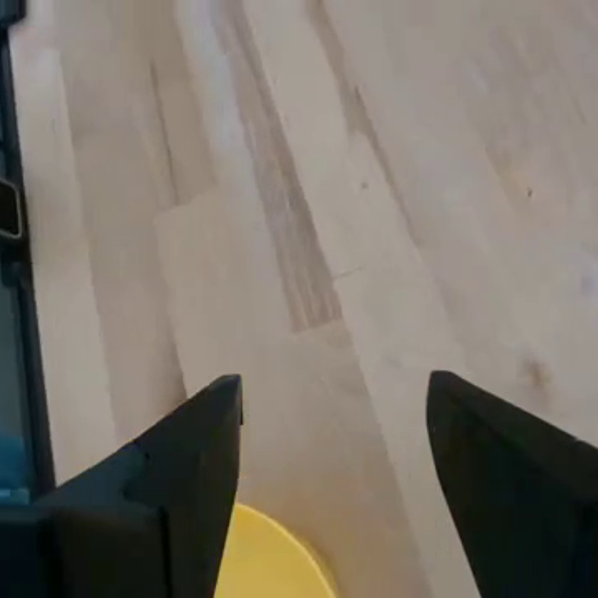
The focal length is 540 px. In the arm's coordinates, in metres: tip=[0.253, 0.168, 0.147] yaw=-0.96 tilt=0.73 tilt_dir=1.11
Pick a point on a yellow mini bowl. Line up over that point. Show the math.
Yellow mini bowl: pixel (269, 565)
Going straight down, the gripper lands at: (434, 426)
Gap right in the picture ≈ -0.077 m
Gap up in the picture ≈ -0.063 m
Picture right, in the arm's axes = (cos(yaw), sin(yaw)) = (cos(-0.96), sin(-0.96)) = (0.574, -0.819)
Picture up, in the arm's axes = (-sin(yaw), cos(yaw)) = (0.819, 0.574)
Move = gap right * picture right + gap up * picture up = -0.077 * (0.574, -0.819) + (-0.063) * (0.819, 0.574) = (-0.096, 0.027) m
Target = tip + move = (0.253, 0.168) + (-0.096, 0.027) = (0.157, 0.195) m
Length of the move = sqrt((-0.096)^2 + 0.027^2) = 0.100 m
Lined up before moving (within 0.02 m)? 0.100 >= 0.02, so no
